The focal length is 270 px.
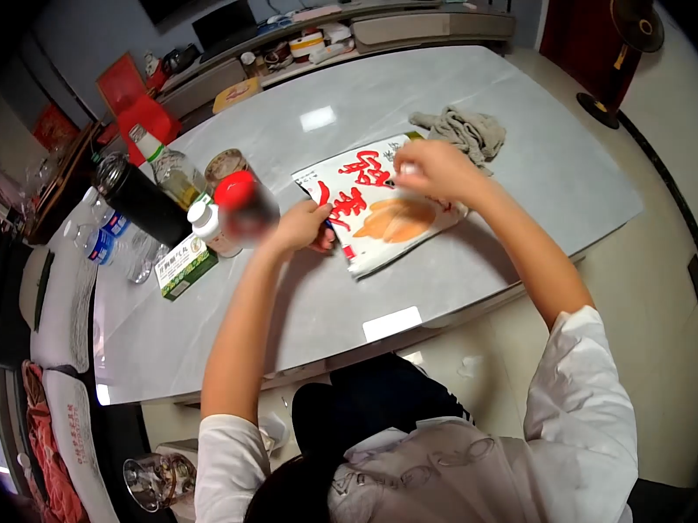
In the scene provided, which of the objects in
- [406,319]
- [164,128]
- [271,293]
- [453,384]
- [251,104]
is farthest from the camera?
[164,128]

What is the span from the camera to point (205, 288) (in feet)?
1.365

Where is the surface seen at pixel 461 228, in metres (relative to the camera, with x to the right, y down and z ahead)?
(0.166, -0.050, 0.370)

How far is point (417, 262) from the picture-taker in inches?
14.44

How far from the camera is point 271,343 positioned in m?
0.361

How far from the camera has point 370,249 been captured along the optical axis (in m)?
0.363

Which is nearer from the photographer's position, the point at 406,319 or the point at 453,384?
the point at 406,319

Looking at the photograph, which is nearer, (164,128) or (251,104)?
(251,104)

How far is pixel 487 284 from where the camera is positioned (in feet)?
1.111

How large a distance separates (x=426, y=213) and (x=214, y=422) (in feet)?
1.283

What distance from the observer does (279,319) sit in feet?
1.227

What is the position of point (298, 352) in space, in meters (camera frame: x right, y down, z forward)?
(-0.069, 0.123, 0.344)

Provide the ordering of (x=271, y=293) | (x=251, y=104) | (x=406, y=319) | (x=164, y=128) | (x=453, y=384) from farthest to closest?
(x=164, y=128), (x=453, y=384), (x=251, y=104), (x=406, y=319), (x=271, y=293)

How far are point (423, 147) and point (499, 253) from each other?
7.56 inches

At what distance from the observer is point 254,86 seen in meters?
1.130

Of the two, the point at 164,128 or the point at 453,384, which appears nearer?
the point at 453,384

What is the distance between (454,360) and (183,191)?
82.2 centimetres

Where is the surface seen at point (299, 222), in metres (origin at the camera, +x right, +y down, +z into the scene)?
(-0.059, -0.047, 0.313)

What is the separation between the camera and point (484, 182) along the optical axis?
256 mm

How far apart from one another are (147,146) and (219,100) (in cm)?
118.6

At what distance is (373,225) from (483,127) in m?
0.268

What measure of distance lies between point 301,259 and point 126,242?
1.266 feet

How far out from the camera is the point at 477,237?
1.187 ft
